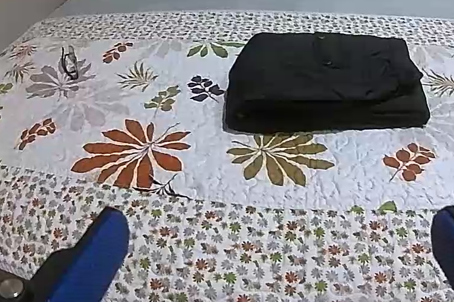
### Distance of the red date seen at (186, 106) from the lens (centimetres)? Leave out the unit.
not visible

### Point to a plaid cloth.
no plaid cloth in view

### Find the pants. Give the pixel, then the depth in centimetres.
(326, 83), 57.1 cm

